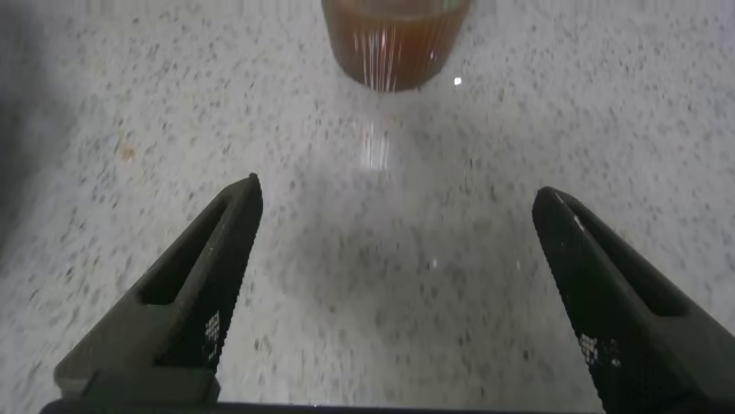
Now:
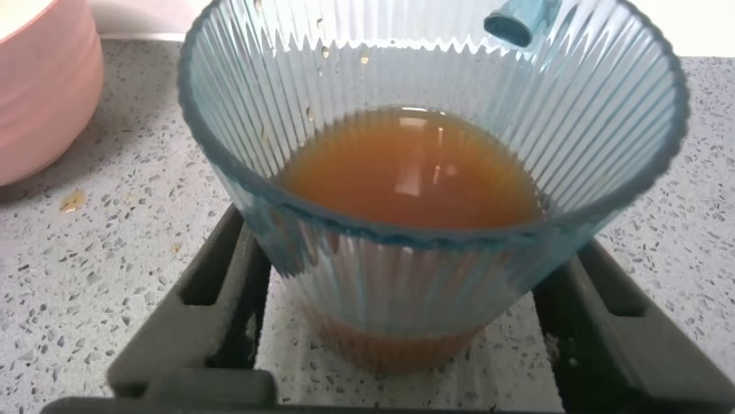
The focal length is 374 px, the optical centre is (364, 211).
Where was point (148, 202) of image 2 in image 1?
out of view
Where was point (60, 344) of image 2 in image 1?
[176, 66]
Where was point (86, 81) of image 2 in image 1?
out of view
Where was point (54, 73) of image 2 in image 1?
out of view
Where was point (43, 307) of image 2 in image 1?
[158, 45]
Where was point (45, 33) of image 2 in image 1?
out of view
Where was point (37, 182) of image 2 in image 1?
out of view
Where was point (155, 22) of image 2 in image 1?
out of view
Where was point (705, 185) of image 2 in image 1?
out of view
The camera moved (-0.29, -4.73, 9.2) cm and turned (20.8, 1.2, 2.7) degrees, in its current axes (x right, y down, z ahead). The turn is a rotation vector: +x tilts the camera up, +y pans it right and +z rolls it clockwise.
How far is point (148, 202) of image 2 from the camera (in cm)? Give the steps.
Same point in image 1: out of view, so can't triangulate
Depth: about 17.8 cm
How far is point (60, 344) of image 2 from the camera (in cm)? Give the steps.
Same point in image 1: (176, 66)
Lens distortion: small
With the camera's turn undone = (176, 66) rotated by (-20.8, -1.2, -2.7) degrees = (175, 216)
Disparity in y = 216 - 344 = -128 px
Pixels from centre = 216 - 211 = 5 px
Depth = (focal length * move down - pixels from centre * move ahead) / disparity = (374 * (-4.73) - 5 * 9.2) / (-128) = (-1769.02 - 46) / (-128) = -1815.02 / (-128) = 14.2 cm
